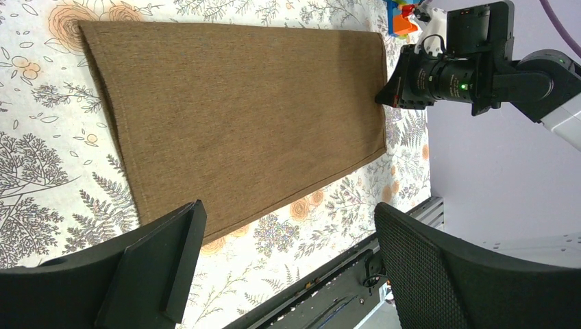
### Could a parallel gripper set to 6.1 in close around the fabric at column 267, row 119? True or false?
False.

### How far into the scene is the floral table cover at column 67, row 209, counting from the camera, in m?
Around 0.247 m.

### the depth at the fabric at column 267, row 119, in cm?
Around 39.1 cm.

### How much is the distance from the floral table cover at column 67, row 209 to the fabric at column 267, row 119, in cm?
Around 23.6 cm.

